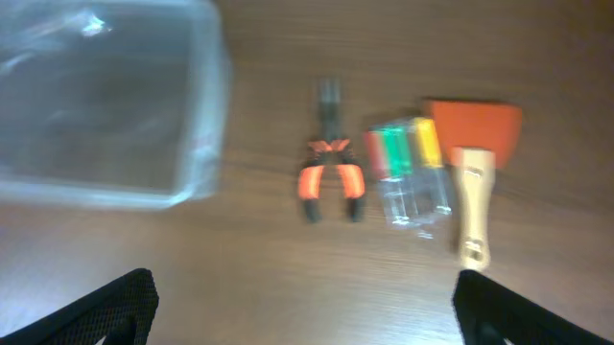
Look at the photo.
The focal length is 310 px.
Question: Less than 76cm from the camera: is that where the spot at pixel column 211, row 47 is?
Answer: yes

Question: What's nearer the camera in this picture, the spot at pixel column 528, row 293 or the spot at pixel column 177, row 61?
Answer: spot at pixel column 528, row 293

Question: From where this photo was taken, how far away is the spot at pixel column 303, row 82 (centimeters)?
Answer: 37.2

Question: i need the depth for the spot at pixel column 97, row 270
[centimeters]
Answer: 34.8

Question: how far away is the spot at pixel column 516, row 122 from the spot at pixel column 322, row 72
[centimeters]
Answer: 23.2

